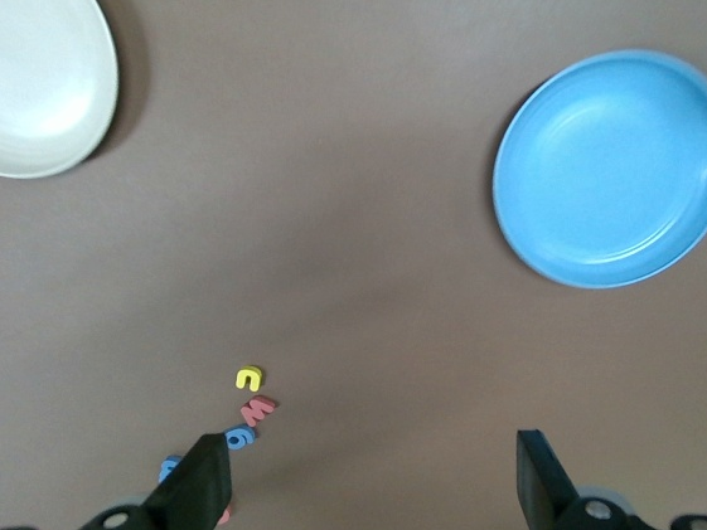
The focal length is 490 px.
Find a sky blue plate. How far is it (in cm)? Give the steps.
Location: (618, 157)
Edges: (523, 259), (705, 78)
Apparent size = sqrt((705 - 523)**2 + (259 - 78)**2) = 257 px
True size ~ 20.4 cm
Depth = focal length * true size / apparent size = 490 * 20.4 / 257 = 38.9 cm
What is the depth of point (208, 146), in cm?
42.9
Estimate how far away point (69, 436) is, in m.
0.537
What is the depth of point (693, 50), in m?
0.396
